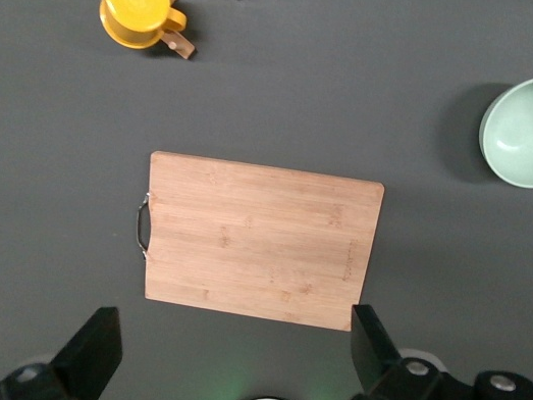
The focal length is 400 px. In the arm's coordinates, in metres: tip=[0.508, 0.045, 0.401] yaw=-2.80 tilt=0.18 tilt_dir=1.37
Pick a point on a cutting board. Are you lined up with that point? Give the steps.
Cutting board: at (259, 240)
Spot straight below the gripper: (282, 155)
Gap right in the picture ≈ -0.034 m
Gap up in the picture ≈ -0.124 m
Picture right, in the arm's axes = (cos(yaw), sin(yaw)) = (cos(-2.80), sin(-2.80)) = (-0.942, -0.335)
Picture up, in the arm's axes = (-sin(yaw), cos(yaw)) = (0.335, -0.942)
Move = gap right · picture right + gap up · picture up = -0.034 · (-0.942, -0.335) + (-0.124) · (0.335, -0.942) = (-0.010, 0.128) m
Goal = tip + move = (0.508, 0.045) + (-0.010, 0.128) = (0.498, 0.173) m
Distance to move = √((-0.010)² + 0.128²) = 0.128 m
Lined up (within 0.02 m)? 0.128 ≥ 0.02, so no
